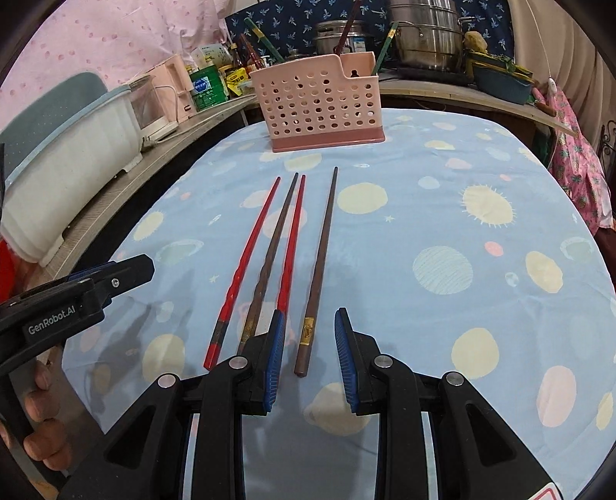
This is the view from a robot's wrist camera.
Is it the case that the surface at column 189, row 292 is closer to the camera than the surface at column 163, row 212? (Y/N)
Y.
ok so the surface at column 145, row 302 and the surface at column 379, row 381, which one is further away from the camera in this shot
The surface at column 145, row 302.
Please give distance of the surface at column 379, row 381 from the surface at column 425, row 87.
~75.3 cm.
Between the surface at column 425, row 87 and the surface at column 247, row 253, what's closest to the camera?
The surface at column 247, row 253.
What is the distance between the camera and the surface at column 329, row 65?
~24.4 cm.
